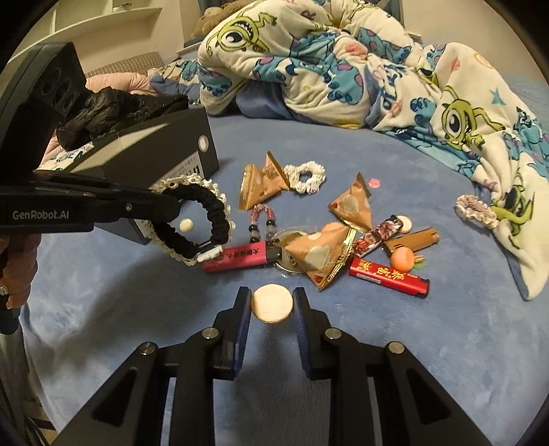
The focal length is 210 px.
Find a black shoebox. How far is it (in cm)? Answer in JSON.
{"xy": [174, 144], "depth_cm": 24.8}
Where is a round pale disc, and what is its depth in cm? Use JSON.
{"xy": [271, 301], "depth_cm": 11.3}
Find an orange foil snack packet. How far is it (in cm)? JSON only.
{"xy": [321, 253], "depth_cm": 15.9}
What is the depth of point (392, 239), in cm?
19.1
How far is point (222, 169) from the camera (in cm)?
35.7
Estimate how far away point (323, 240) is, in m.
0.160
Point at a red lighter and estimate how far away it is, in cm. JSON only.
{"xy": [370, 271], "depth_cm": 16.6}
